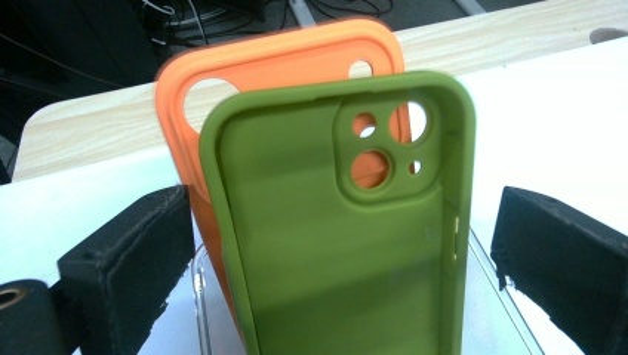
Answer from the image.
the point at <421, 173> vs the point at <519, 247> depth delta: 2.2 cm.
farther of the point at <507, 58> and the point at <588, 148>: The point at <507, 58>.
Euclidean the point at <507, 58>–the point at <421, 173>: 27.9 cm.
estimated 3D distance, the point at <200, 61> to the point at <362, 102>: 4.7 cm.
